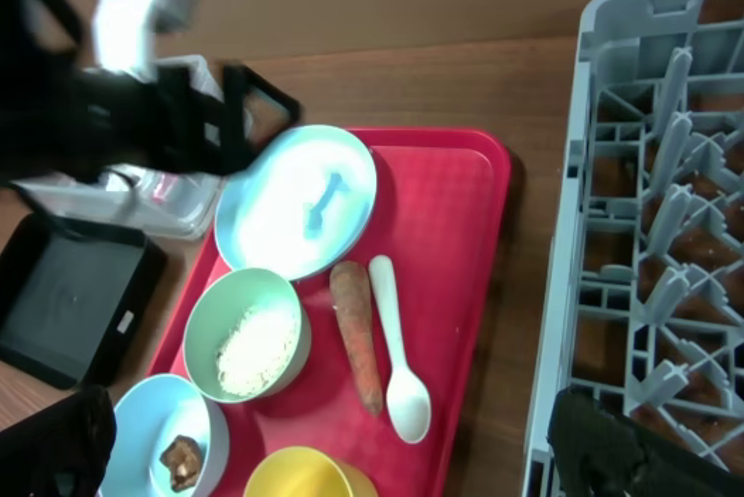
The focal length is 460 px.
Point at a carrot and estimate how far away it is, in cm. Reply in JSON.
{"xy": [351, 285], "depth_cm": 38.7}
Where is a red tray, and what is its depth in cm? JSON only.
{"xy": [432, 230], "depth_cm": 41.4}
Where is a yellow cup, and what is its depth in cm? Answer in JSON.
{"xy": [297, 473], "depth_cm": 30.8}
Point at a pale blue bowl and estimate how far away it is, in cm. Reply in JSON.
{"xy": [161, 411], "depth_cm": 42.3}
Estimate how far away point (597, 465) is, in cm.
7.9
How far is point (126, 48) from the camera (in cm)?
26.8
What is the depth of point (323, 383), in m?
0.392
